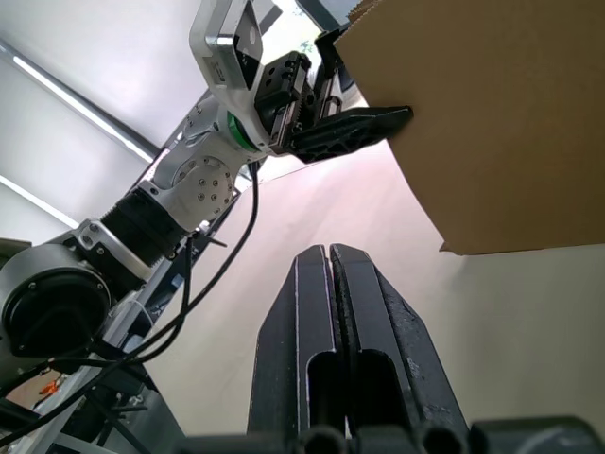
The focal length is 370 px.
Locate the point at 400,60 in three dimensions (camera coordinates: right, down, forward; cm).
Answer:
(4.9, -8.1, 17.9)

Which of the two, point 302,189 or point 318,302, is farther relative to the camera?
point 302,189

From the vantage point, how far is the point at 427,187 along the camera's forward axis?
0.733ft

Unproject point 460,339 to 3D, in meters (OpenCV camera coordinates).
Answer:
(0.091, 0.062, 0.209)

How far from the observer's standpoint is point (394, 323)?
0.068 meters

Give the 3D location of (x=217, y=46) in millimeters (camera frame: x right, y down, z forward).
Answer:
(-42, -96, 197)

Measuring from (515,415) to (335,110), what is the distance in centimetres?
20.2

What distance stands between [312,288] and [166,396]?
17.66 inches

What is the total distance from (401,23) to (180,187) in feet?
0.599

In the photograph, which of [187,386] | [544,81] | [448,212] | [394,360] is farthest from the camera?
[187,386]

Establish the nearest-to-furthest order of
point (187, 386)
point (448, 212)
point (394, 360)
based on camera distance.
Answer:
point (394, 360) → point (448, 212) → point (187, 386)

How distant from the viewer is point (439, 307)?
23.3 cm

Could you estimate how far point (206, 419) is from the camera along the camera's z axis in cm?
35.3

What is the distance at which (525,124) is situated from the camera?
0.169m

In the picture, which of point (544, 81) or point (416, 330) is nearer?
point (416, 330)

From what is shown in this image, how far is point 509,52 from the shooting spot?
5.96 inches

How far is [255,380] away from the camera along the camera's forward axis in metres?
0.061

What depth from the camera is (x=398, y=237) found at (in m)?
0.306

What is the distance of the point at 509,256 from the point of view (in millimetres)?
217

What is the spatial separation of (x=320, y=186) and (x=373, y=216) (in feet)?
0.557

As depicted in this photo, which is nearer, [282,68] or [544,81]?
[544,81]

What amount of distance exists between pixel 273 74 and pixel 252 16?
0.119ft
